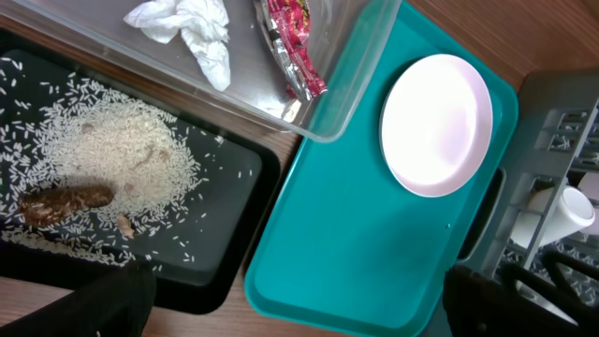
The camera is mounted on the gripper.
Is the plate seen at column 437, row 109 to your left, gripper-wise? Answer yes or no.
no
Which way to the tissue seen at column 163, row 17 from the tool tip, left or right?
left
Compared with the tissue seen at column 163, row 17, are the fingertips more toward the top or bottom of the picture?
bottom
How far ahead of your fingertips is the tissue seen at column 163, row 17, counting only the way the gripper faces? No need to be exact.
21 cm
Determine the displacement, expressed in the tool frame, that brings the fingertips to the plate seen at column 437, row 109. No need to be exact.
right by 19 cm, down by 4 cm, forward by 34 cm
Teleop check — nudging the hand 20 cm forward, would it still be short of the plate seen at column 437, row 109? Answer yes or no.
yes
